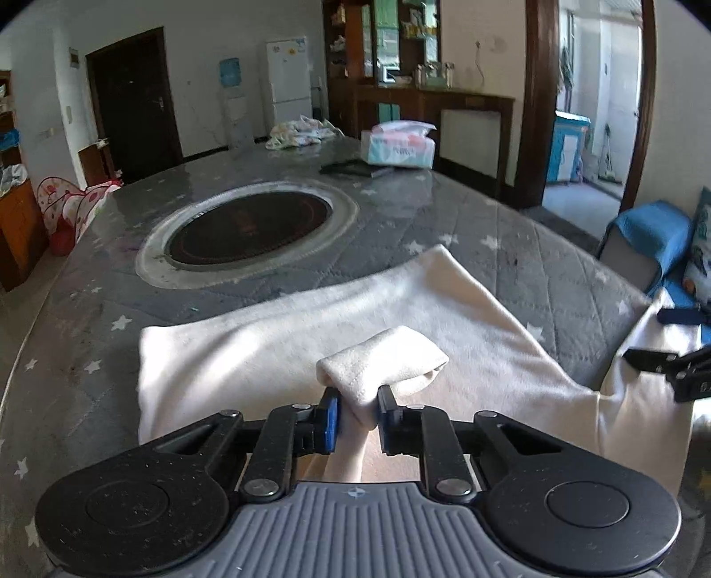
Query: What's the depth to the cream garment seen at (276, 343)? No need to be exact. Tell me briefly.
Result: Close to 9 inches.
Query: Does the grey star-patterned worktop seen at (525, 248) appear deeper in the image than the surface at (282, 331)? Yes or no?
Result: Yes
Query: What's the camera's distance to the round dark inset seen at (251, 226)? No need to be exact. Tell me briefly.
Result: Roughly 16 inches from the viewpoint.
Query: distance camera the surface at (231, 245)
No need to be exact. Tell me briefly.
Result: Around 15 inches.
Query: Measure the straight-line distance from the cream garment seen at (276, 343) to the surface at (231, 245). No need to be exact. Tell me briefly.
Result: Best guess: 8 inches.
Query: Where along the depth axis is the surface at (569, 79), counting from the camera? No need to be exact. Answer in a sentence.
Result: The surface at (569, 79) sits about 87 inches away.
